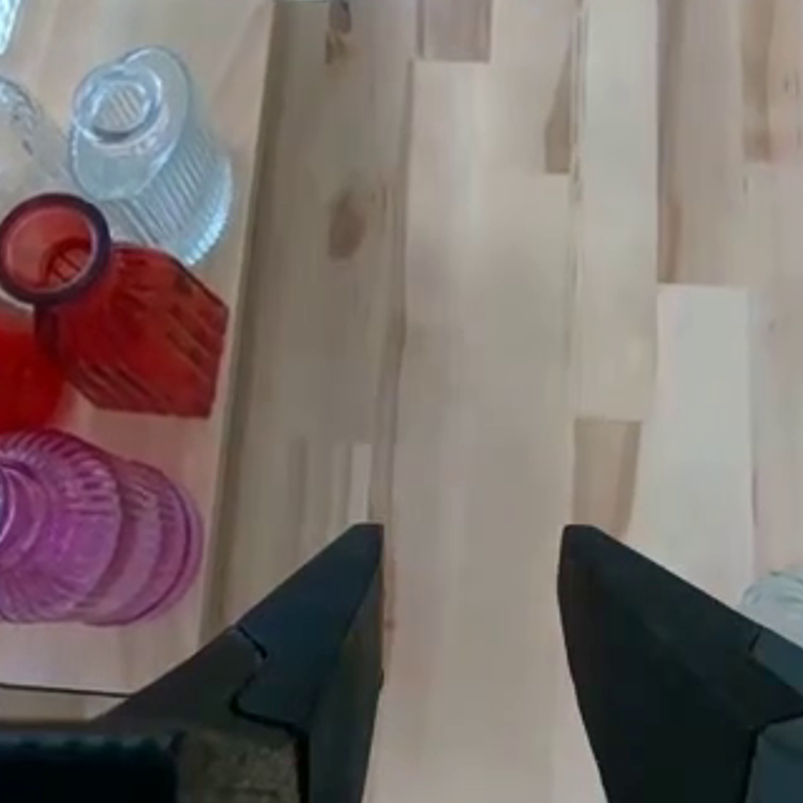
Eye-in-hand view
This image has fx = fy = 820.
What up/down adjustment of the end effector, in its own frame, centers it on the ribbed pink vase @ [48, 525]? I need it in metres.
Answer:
It's 0.052 metres down.
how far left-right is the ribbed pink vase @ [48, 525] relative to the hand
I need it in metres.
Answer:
Looks like 0.114 metres to the left.
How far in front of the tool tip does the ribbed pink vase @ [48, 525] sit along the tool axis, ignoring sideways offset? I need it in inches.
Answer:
About 4.4 inches.
